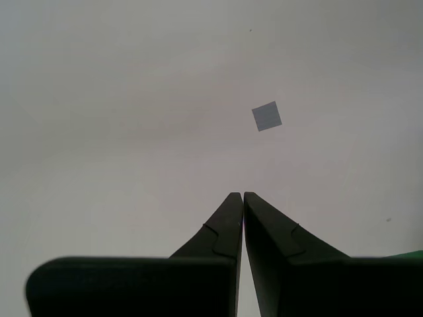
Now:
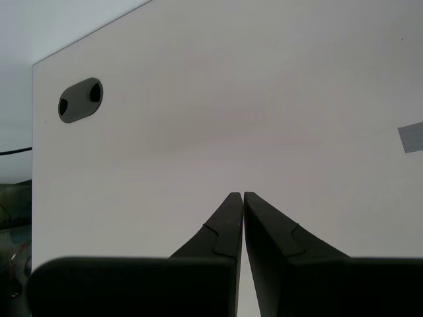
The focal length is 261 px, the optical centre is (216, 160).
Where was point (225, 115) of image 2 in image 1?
[102, 107]
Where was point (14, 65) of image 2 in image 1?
out of view
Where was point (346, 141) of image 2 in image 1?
[211, 124]
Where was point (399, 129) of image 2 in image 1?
[252, 110]
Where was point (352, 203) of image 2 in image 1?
[220, 180]
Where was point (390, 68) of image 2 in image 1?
[243, 56]
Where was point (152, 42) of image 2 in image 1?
[16, 29]
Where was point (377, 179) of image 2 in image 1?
[238, 156]
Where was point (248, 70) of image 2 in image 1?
[121, 60]
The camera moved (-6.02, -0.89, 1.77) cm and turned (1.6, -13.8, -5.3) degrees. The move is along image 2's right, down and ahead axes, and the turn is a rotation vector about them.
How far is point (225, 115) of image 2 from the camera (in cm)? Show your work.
Match in image 1: (102, 107)
Lens distortion: small
With the camera's turn undone = (102, 107) rotated by (-1.6, 13.8, 5.3) degrees = (176, 111)
Shift in x = 176 - 225 = -49 px
Pixels from centre = 176 - 216 = -40 px
Depth = (focal length × move right - pixels from centre × move ahead) / shift = (261 × (-6.02) - (-40) × 1.77) / (-49) = (-1571.22 - (-70.8)) / (-49) = -1500.42 / (-49) = 30.6 cm
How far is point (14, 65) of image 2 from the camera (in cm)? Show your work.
Match in image 1: out of view, so can't triangulate
Estimated depth ≈ 44.3 cm
